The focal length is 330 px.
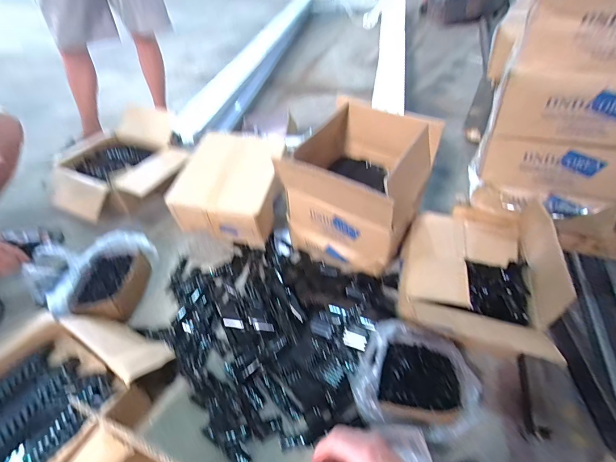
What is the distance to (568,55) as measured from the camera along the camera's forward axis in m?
0.627

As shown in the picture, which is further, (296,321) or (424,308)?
(296,321)

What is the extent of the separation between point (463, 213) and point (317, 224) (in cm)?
43.3

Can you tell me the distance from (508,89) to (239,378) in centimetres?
88.0

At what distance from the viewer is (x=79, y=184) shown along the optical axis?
116.6 cm

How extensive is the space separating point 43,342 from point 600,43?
1315 millimetres

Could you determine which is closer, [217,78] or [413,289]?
[413,289]

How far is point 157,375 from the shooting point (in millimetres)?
782

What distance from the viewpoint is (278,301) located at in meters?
0.857

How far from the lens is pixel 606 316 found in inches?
30.89

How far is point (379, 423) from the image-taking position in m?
0.643

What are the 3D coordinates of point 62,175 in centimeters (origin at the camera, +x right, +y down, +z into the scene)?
(-90.9, -20.5, 122.1)

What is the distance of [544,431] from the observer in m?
0.668

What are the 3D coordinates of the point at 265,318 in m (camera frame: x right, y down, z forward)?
(-0.108, 0.223, 0.832)

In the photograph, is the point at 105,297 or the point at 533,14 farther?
the point at 105,297

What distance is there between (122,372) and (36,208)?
1.064 m

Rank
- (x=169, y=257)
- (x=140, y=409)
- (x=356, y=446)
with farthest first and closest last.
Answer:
(x=169, y=257) > (x=140, y=409) > (x=356, y=446)

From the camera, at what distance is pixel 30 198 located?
54.40 inches

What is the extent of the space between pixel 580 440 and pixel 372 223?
0.602 meters

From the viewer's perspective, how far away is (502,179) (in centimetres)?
82.5

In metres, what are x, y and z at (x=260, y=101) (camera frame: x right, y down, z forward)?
(-0.268, -0.731, 1.854)

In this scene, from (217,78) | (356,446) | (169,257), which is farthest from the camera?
(217,78)

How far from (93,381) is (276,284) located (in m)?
0.459
